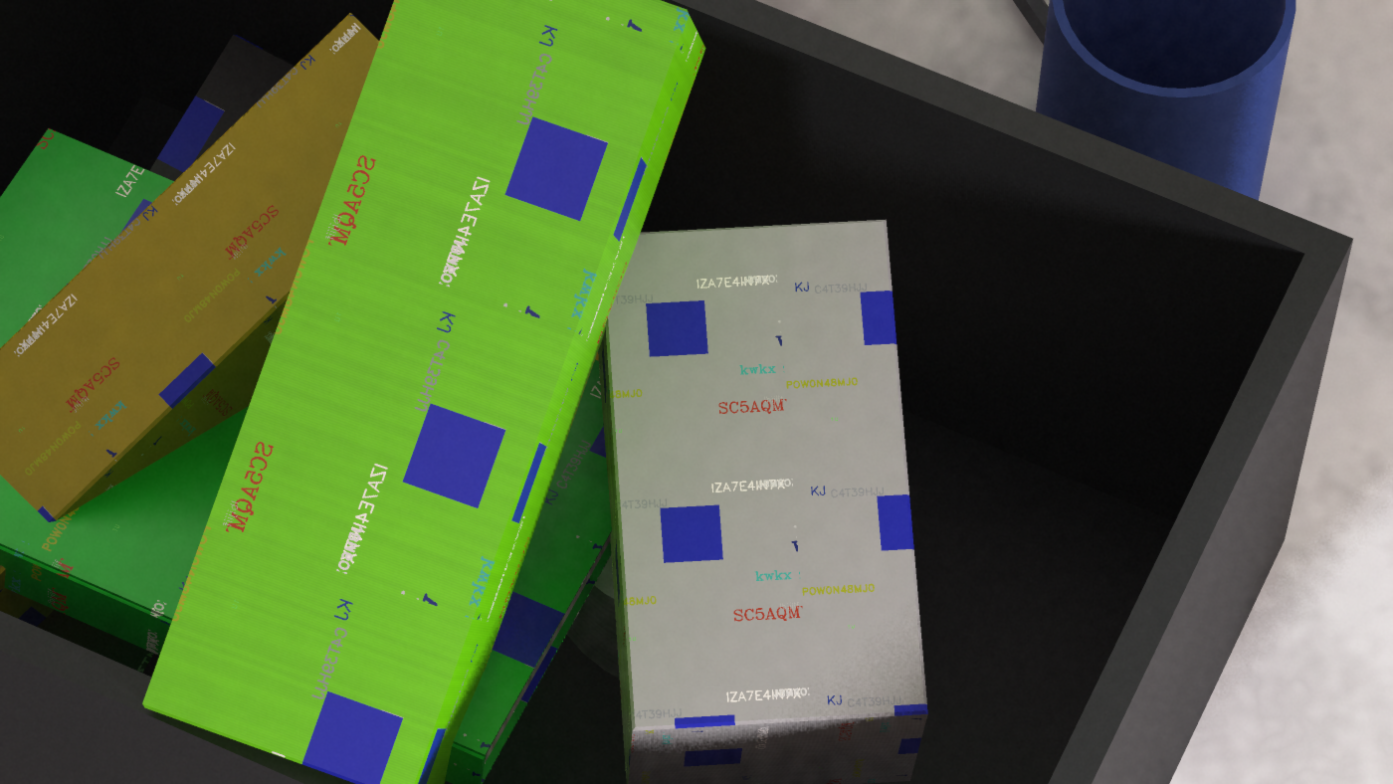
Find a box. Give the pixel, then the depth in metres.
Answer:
(761,509), 1.389 metres

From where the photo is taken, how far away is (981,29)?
5.435 feet

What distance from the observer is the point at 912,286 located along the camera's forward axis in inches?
60.04

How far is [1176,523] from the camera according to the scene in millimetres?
1380

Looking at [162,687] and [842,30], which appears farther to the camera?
[842,30]

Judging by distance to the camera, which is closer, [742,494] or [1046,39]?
[742,494]

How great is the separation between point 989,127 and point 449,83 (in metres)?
0.168

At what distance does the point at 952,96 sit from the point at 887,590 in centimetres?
14.4

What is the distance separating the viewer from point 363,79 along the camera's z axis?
143.5cm

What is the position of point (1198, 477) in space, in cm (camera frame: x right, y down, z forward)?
(12.9, 2.2, 138.7)

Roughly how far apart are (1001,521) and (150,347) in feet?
0.912

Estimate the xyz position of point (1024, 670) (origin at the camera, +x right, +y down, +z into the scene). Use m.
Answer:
(0.094, 0.080, 1.545)

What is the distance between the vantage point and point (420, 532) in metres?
1.338

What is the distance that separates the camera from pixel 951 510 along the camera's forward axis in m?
1.571

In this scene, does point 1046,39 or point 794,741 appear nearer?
point 794,741

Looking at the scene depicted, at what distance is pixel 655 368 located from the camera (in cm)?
140.1

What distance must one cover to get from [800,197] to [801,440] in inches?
5.31

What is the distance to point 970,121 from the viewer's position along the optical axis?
1.440 meters
